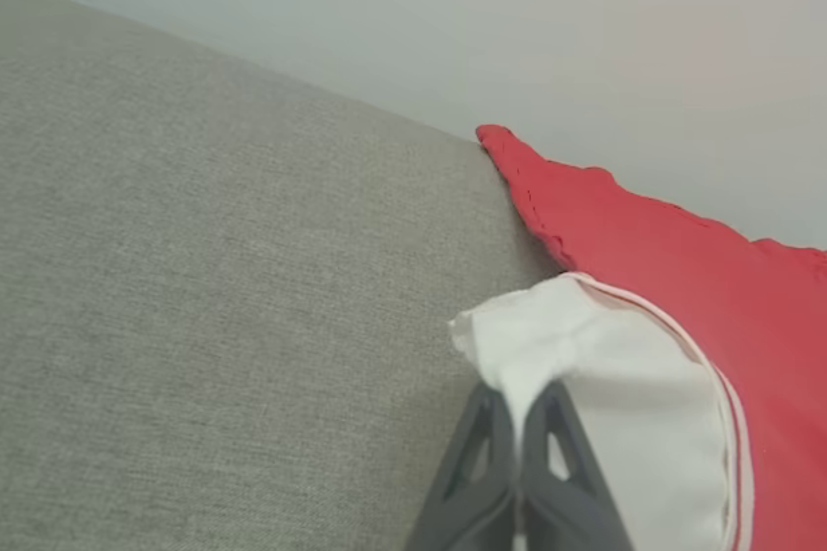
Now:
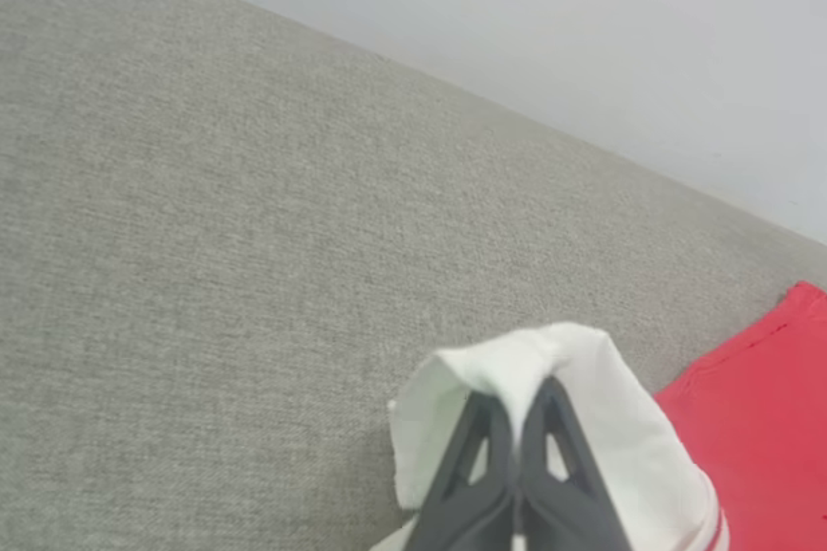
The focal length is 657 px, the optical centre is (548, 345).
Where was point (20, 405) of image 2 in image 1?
[361, 439]
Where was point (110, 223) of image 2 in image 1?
[396, 317]
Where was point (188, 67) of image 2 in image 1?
[424, 197]
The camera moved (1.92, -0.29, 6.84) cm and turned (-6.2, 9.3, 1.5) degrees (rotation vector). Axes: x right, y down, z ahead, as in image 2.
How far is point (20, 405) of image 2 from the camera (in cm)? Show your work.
Match in image 1: (361, 439)
Lens distortion: too large to triangulate
Estimated depth: about 14.2 cm
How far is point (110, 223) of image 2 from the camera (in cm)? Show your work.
Match in image 1: (396, 317)
Lens distortion: small
With the camera's turn undone = (396, 317) rotated by (6.2, -9.3, -1.5) degrees = (274, 247)
Disparity in x = 274 - 110 = 164 px
Pixels from centre = 274 - 548 = -274 px
Depth = (focal length * move right - pixels from centre * move ahead) / disparity = (657 * 1.92 - (-274) * 6.84) / 164 = (1261.44 - (-1874.16)) / 164 = 3135.6 / 164 = 19.1 cm
